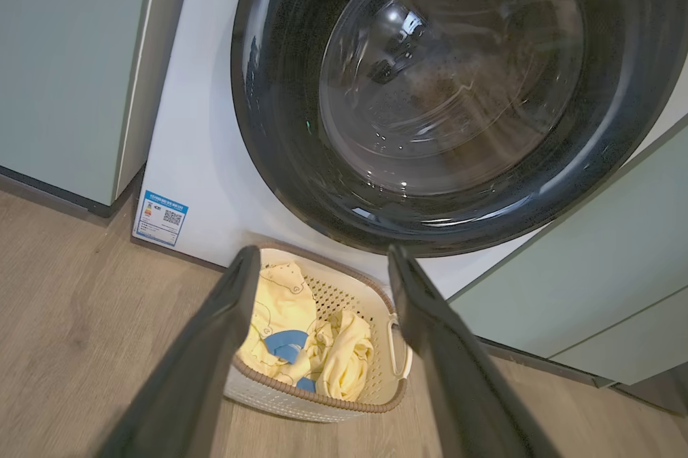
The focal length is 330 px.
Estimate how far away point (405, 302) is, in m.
0.08
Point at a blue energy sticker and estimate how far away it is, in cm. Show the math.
Pixel: (164, 212)
Edges: (141, 211), (181, 226)
Size in the image = sqrt((181 - 141)**2 + (226 - 211)**2) = 43 px
True size ~ 6.9 cm
Depth = focal length * true size / size in the image = 330 * 6.9 / 43 = 53.0 cm
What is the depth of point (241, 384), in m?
0.44
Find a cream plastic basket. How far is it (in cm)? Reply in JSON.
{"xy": [342, 289], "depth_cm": 61.7}
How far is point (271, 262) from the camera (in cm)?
57.4
